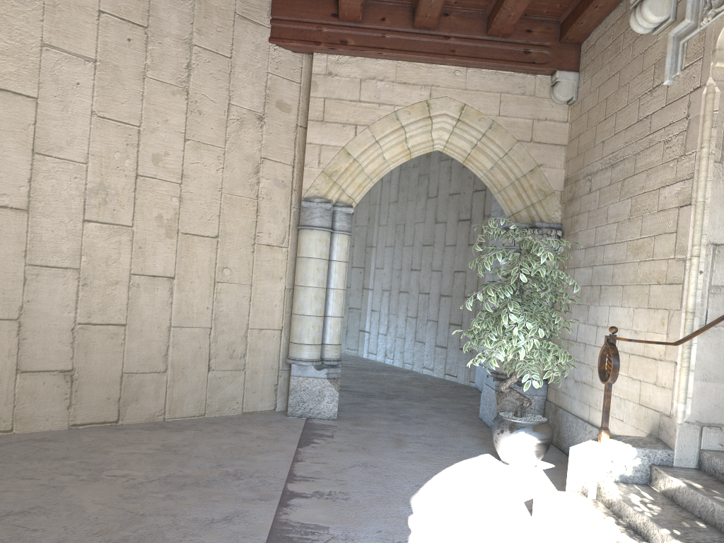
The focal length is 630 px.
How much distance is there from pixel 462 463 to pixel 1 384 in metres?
2.89

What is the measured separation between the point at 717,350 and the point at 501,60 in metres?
2.90

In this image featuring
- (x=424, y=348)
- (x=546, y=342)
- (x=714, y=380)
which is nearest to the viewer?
(x=714, y=380)

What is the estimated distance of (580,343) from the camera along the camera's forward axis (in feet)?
14.7

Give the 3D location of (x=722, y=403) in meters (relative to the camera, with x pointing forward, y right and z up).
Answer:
(3.15, 1.81, -0.52)

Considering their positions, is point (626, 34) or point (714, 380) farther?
point (626, 34)

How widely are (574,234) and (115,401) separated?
3.55m

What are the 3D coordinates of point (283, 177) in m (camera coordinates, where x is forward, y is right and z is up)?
(5.09, -0.64, 1.00)

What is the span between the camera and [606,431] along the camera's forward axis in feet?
10.7

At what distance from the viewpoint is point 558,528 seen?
2753mm

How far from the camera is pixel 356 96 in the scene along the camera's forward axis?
5.06 metres

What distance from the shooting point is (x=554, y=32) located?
497 centimetres

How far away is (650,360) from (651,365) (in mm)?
29

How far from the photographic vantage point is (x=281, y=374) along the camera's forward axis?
205 inches

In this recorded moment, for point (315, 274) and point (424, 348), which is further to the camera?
point (424, 348)

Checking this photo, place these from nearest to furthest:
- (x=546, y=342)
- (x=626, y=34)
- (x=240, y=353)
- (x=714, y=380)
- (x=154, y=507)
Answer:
1. (x=154, y=507)
2. (x=714, y=380)
3. (x=546, y=342)
4. (x=626, y=34)
5. (x=240, y=353)

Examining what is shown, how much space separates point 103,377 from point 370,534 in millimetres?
2351

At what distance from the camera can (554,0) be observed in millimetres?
4660

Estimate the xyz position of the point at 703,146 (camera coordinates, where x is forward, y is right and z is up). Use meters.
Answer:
(3.14, 1.71, 0.77)

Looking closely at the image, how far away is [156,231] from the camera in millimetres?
4382

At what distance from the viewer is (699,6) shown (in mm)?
3230

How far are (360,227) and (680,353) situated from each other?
7386mm
